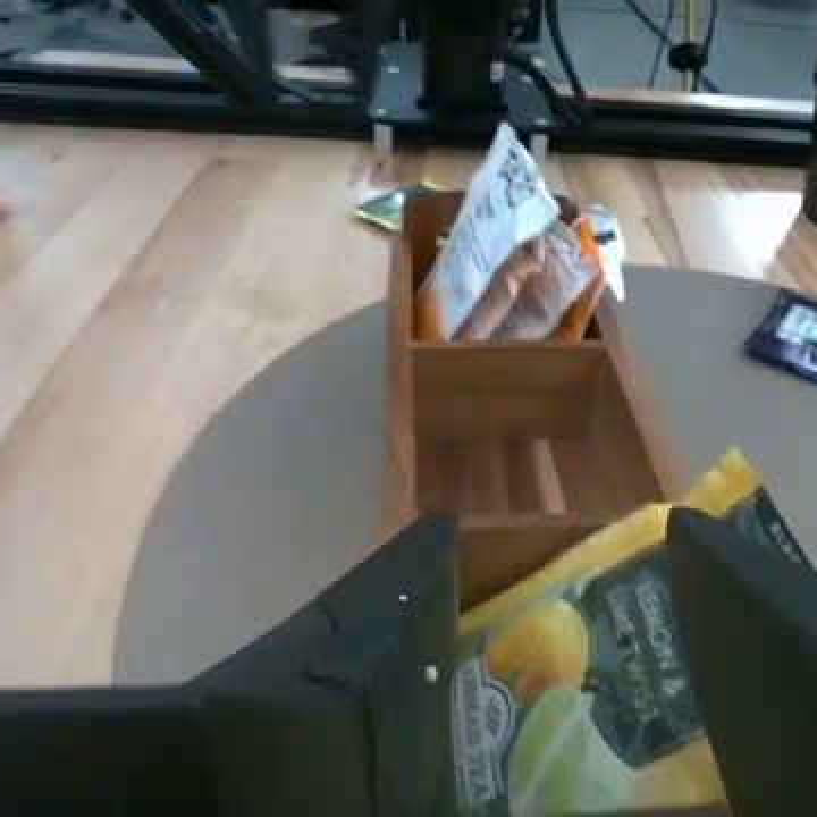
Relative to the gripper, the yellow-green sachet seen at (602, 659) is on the right.
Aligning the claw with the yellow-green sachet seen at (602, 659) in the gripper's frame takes 10mm to the right and 46mm down.
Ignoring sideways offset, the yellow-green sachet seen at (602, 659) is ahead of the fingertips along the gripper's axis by 30mm.
